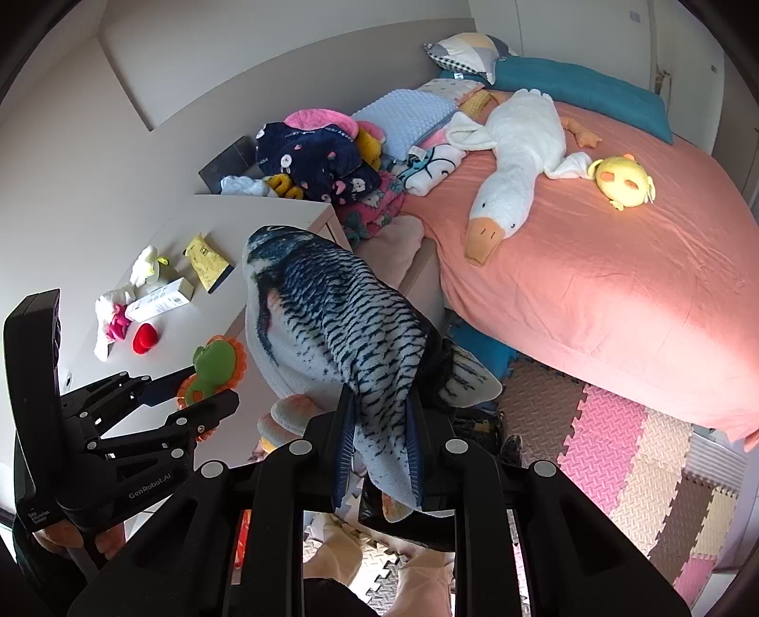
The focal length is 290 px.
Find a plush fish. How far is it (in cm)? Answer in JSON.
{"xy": [325, 326], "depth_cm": 12.3}
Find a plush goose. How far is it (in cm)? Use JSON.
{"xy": [522, 129], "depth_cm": 64.6}
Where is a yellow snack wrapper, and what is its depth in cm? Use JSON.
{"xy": [212, 268], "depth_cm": 34.9}
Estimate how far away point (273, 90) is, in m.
0.627
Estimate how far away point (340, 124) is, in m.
0.579
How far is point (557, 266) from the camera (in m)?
0.584
